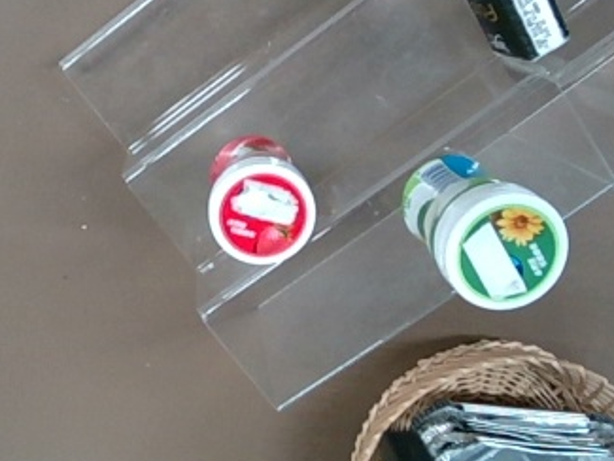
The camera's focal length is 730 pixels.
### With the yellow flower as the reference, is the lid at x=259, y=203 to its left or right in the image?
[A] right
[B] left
[B]

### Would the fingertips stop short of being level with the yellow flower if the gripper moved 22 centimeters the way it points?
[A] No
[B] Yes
[A]

